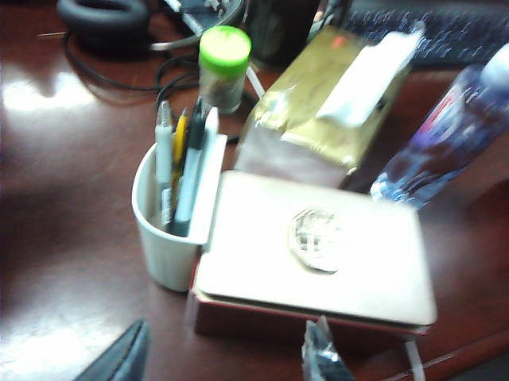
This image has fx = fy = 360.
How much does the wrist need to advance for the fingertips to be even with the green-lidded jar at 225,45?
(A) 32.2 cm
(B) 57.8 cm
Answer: A
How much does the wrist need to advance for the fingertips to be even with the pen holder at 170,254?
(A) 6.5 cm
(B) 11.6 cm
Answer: B
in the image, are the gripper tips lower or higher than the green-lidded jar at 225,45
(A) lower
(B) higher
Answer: A
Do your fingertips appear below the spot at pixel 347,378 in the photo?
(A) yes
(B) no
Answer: B
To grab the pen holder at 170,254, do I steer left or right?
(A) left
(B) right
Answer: A
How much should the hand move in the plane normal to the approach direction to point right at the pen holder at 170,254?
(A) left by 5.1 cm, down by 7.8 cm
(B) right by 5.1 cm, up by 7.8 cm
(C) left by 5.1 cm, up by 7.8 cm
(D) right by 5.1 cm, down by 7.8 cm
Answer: A
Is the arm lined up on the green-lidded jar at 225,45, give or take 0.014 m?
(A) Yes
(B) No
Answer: B
